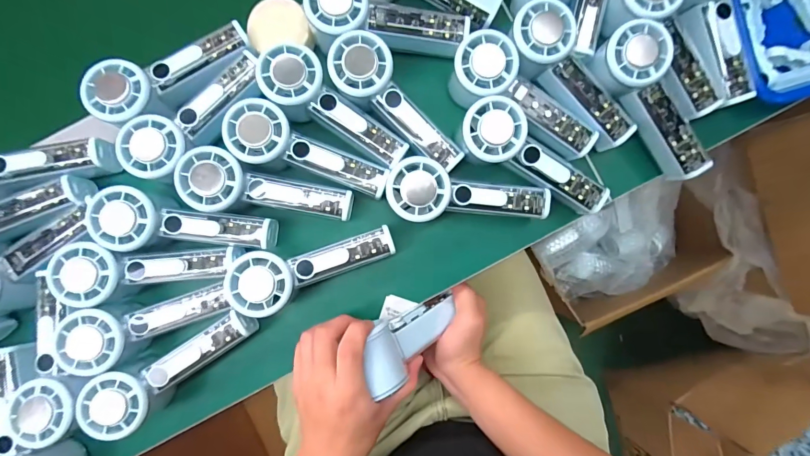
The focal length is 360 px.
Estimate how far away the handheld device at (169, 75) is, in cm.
34.6
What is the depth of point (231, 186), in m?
0.325
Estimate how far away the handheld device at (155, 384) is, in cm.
34.9
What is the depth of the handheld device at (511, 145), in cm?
33.6
